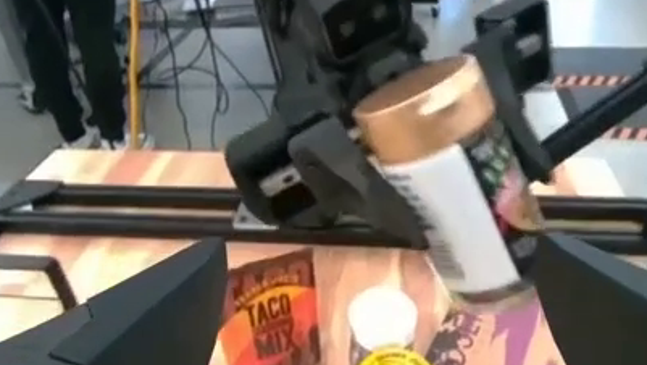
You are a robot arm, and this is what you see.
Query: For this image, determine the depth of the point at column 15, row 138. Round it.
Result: 8 feet.
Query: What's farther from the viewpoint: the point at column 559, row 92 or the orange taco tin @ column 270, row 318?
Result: The point at column 559, row 92.
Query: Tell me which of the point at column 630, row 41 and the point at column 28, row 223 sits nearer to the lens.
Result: The point at column 28, row 223.
